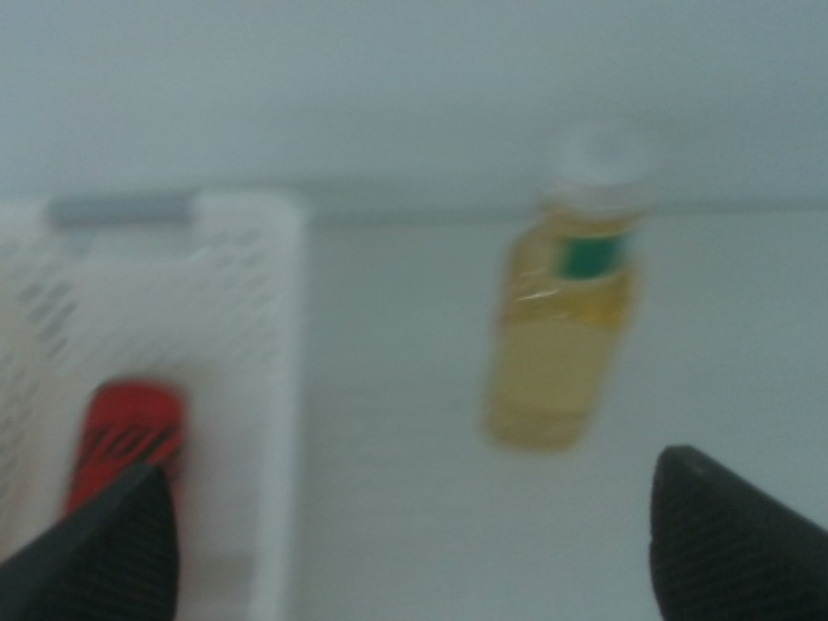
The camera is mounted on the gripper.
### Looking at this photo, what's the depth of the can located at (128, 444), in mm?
430

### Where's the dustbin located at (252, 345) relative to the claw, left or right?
left

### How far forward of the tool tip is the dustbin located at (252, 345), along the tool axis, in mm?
326

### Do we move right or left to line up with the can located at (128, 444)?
left

